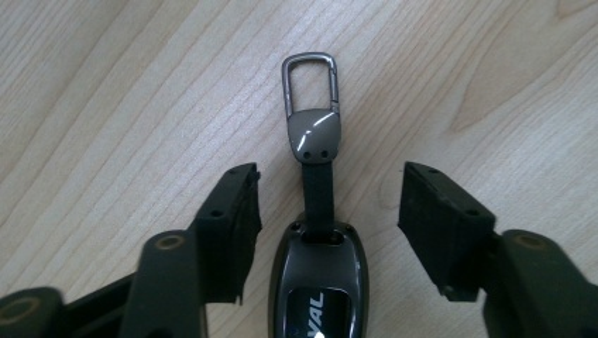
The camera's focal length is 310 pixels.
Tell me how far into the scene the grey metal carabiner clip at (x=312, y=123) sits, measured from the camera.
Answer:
roughly 11.7 centimetres
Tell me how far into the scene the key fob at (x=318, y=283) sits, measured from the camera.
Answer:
roughly 12.0 centimetres
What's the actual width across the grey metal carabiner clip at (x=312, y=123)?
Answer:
roughly 2.0 centimetres
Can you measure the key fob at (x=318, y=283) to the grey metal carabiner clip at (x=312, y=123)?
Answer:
roughly 6.3 centimetres
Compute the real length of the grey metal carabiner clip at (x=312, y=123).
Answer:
roughly 4.3 centimetres
